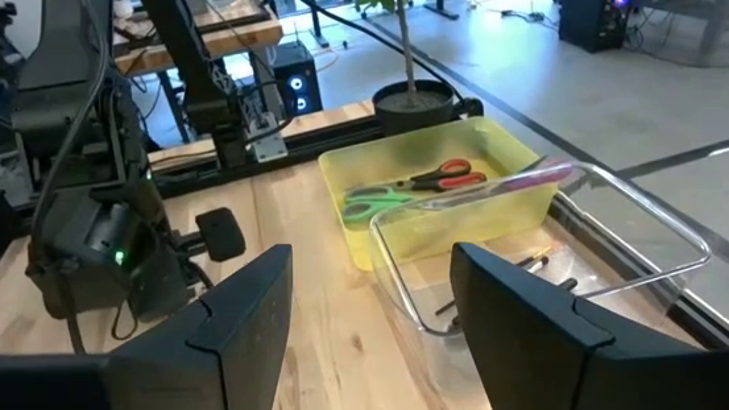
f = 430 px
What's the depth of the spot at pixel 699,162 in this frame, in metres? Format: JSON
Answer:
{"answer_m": 2.041}
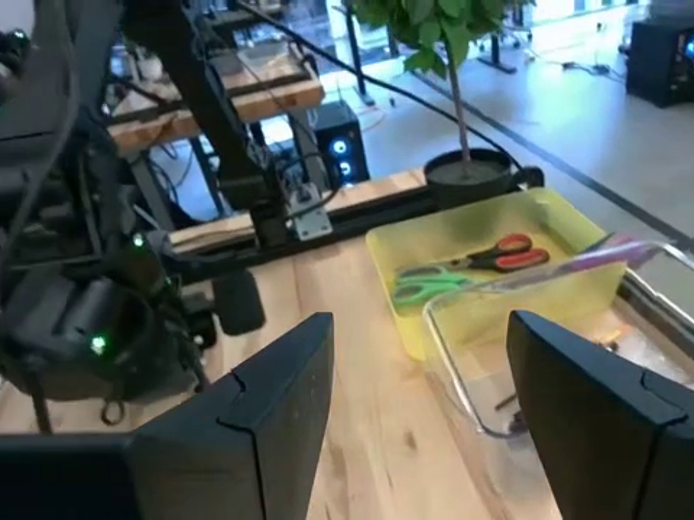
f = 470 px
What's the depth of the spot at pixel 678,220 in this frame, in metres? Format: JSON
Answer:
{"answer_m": 1.987}
